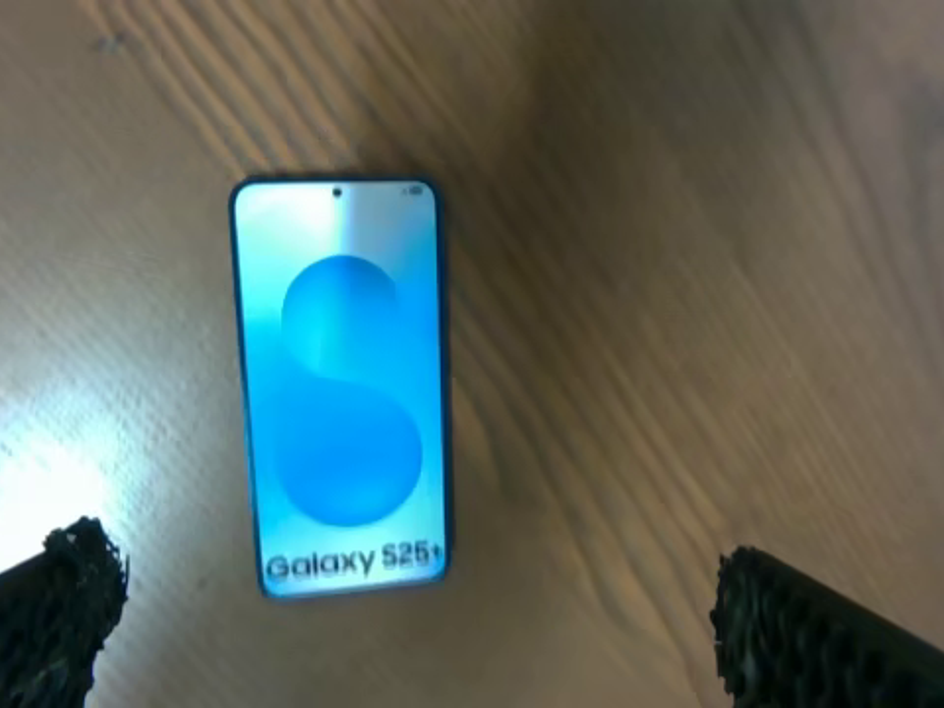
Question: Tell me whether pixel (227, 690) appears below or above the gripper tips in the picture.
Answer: Below.

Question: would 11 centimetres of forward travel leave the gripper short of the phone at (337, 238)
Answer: Yes.

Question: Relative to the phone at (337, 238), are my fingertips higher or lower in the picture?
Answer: Lower.

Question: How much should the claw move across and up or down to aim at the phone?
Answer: Left 2.9 centimetres, up 0.8 centimetres.

